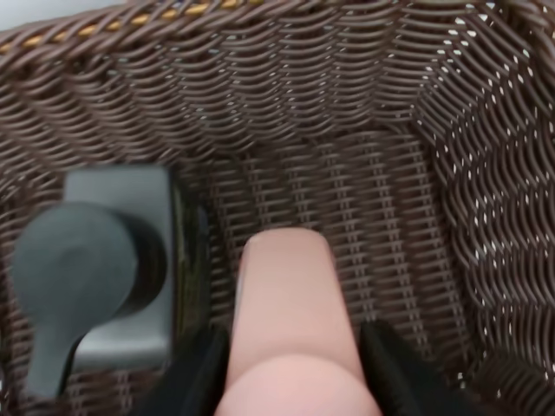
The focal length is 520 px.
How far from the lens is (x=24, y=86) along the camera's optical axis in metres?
0.205

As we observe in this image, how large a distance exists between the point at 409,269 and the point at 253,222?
3.22 inches

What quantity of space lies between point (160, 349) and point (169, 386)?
0.238ft

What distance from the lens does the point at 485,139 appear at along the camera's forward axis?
0.760 feet

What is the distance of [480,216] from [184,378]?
0.186m

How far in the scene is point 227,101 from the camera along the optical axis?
9.26 inches

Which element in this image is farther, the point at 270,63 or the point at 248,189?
the point at 248,189

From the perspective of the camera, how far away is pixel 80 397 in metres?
0.257

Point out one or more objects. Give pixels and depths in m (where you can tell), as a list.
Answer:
- pink bottle [290, 325]
- pump bottle [99, 278]: 0.134 m

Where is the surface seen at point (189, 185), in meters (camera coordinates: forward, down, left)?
(0.270, -0.014, 0.048)

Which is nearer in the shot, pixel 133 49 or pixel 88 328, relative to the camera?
pixel 88 328

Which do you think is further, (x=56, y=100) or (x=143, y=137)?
(x=143, y=137)

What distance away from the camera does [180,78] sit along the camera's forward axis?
0.710 ft

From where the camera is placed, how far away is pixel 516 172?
0.214 m

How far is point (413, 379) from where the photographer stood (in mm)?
92

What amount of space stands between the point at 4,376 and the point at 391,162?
0.218 meters

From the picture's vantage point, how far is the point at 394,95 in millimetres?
254

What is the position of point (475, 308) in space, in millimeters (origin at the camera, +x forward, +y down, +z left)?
(257, 47, -94)
